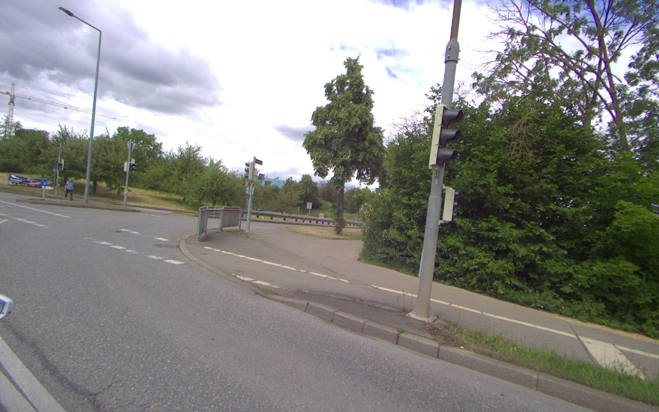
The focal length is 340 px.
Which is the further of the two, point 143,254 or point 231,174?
point 231,174

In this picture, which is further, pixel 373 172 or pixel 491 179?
pixel 373 172

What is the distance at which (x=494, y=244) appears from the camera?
8.94 m

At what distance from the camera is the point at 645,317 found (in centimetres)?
719

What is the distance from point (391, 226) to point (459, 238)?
297 centimetres

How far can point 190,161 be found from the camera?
46603 mm

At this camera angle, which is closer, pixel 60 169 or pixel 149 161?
pixel 60 169

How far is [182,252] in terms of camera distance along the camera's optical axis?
8.98 m

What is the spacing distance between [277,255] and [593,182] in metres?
8.82

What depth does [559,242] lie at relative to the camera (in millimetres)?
8851

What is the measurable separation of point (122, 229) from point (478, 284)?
11.8 metres

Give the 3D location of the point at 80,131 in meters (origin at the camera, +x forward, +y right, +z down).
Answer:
(40.97, -30.30, -9.77)

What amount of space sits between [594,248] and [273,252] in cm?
862

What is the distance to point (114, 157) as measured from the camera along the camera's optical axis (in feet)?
112

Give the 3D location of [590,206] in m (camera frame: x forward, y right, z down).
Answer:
(8.19, 6.27, -0.20)

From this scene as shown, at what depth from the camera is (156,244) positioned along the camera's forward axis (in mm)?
9997

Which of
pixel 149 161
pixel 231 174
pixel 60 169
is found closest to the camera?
pixel 60 169

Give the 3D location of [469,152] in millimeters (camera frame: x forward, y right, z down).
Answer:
(10504, 4279, -1868)

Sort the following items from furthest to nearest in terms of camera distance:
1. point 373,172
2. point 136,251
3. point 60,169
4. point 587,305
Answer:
point 60,169 → point 373,172 → point 136,251 → point 587,305

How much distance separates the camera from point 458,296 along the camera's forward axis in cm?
796

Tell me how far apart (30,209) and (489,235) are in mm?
19211

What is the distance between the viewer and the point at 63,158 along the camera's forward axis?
32522mm

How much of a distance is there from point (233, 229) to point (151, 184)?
112ft
